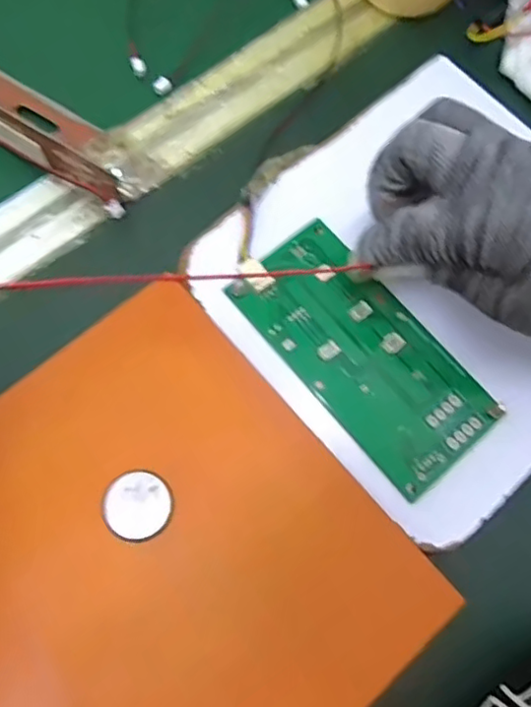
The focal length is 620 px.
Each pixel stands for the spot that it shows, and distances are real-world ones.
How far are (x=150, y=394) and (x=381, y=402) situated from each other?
111mm

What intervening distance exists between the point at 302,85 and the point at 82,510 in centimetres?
27.3

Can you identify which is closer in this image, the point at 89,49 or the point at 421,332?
the point at 421,332

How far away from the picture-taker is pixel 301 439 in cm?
28.8

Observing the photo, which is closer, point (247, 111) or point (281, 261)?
point (281, 261)

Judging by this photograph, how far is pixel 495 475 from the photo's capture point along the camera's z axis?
0.292 m

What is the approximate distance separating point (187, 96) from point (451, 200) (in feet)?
0.633

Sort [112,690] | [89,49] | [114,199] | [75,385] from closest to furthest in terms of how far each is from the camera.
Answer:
[112,690] → [75,385] → [114,199] → [89,49]

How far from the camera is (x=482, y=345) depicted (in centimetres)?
30.8

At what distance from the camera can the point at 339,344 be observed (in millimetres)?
303

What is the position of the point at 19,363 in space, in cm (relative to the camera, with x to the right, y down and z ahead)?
(-14.1, 0.5, 34.8)

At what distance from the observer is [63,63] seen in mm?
528

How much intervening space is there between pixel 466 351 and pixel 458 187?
0.094 m

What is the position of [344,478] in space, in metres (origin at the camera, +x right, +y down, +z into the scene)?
(0.036, 0.056, 0.285)

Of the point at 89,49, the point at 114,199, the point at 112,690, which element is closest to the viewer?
the point at 112,690

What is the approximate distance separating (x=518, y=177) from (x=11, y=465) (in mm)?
245

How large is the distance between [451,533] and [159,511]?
0.131 metres

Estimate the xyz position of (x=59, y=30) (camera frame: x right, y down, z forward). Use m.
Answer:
(-0.179, -0.282, 0.516)

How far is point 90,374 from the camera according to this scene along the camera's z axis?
293mm

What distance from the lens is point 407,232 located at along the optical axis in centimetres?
25.4

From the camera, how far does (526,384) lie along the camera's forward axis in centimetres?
30.5

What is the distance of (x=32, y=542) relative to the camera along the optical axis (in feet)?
0.887

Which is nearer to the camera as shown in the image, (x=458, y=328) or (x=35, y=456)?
(x=35, y=456)
